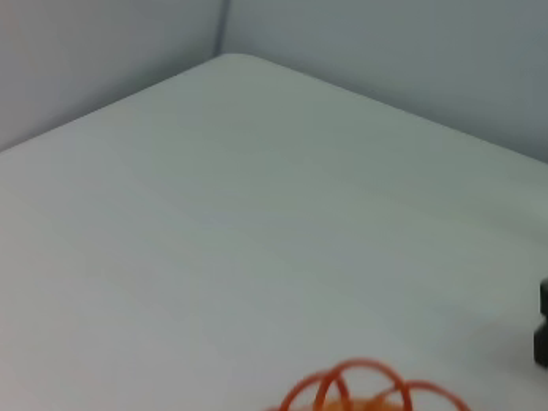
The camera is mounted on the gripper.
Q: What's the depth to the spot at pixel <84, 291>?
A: The camera is 50.7 cm from the spot at pixel <84, 291>.
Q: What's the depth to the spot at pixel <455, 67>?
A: The camera is 83.7 cm from the spot at pixel <455, 67>.
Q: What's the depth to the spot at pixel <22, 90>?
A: The camera is 61.3 cm from the spot at pixel <22, 90>.
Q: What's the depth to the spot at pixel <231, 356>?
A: The camera is 48.7 cm from the spot at pixel <231, 356>.
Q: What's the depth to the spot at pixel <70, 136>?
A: The camera is 66.4 cm from the spot at pixel <70, 136>.
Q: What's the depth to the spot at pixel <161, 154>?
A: The camera is 67.2 cm from the spot at pixel <161, 154>.
